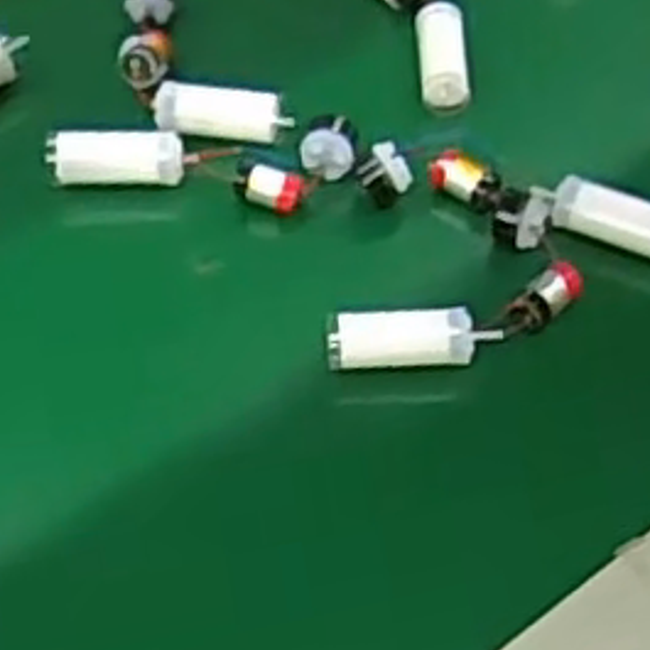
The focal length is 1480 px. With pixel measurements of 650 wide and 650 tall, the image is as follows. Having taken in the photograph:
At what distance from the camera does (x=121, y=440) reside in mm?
541

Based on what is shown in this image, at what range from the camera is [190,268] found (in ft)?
1.93

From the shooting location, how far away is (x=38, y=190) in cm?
61.6

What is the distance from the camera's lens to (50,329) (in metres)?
0.57

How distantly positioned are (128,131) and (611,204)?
0.20 meters

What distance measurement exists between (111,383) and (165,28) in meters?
0.19

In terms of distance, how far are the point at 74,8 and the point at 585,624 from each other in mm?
370

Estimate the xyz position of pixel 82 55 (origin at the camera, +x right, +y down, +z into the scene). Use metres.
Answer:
(-0.104, -0.115, 0.656)

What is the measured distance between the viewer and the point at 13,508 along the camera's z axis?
519mm

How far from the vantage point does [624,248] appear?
576 mm

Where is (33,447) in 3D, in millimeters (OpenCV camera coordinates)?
(-105, 45, 541)

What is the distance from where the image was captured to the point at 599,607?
1.534 feet

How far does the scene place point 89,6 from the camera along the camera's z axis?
2.217ft

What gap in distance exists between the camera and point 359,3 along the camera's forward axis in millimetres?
689

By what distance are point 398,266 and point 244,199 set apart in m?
0.07

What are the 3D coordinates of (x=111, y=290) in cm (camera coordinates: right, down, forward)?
(-8.2, -1.3, 58.3)
